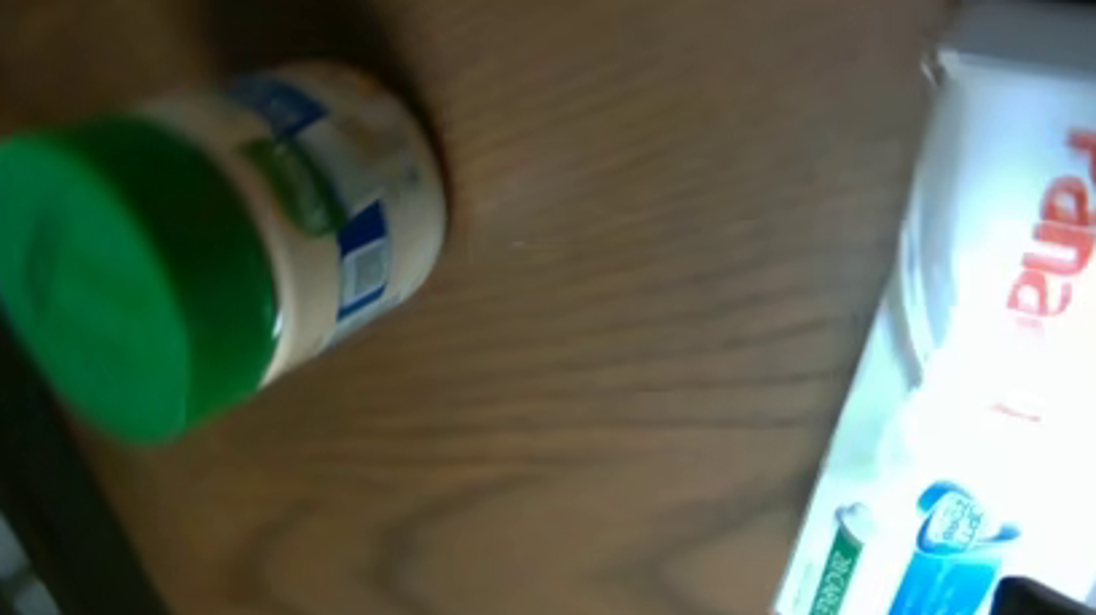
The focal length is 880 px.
1. Of the right or left border of the picture, which does the jar sit nearer to?
left
2. Would you need to subtract from the jar's x-coordinate to reach the centre's x?
no
